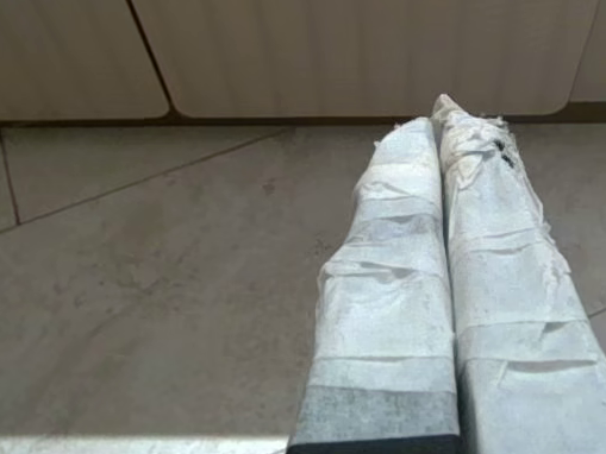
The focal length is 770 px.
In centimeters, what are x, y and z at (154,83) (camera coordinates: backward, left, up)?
(-79.4, 15.0, 14.8)

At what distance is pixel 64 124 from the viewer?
36.22 inches

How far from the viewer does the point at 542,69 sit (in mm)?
728

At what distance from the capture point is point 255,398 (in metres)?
0.734

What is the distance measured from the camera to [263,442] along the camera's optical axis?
2.338 ft

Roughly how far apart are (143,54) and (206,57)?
6.1 centimetres

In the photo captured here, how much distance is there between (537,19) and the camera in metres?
0.666

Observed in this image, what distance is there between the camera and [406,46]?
71.4 centimetres

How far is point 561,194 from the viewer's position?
79.8 cm

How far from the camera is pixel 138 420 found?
0.739 metres

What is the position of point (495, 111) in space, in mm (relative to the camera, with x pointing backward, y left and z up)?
(-788, -205, 123)

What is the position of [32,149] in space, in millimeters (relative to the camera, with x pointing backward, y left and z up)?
(-906, 307, 91)

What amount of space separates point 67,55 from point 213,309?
289 mm

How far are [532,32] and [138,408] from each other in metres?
0.509

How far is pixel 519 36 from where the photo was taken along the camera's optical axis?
688mm
